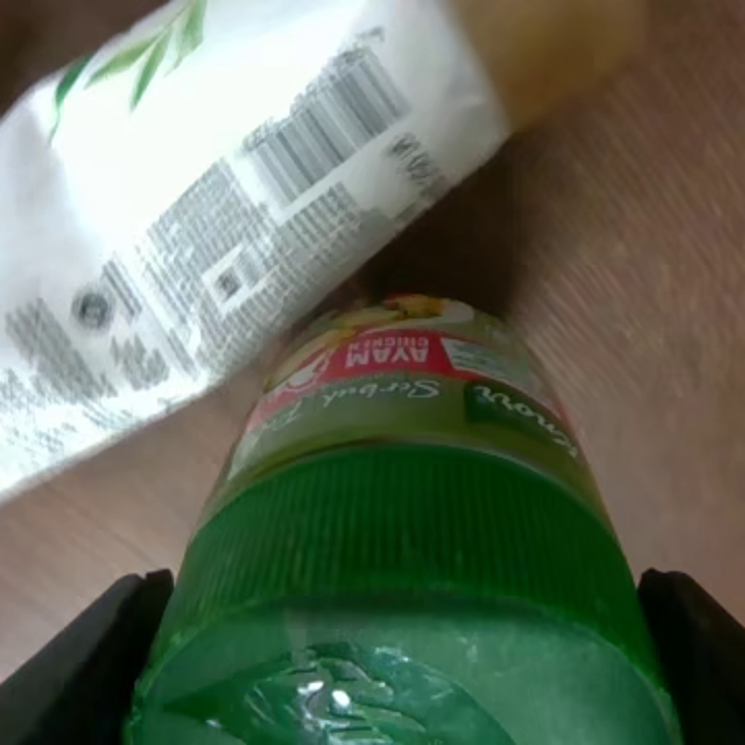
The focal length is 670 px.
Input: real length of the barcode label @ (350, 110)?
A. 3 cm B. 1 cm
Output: A
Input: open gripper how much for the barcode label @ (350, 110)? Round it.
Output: 1 cm
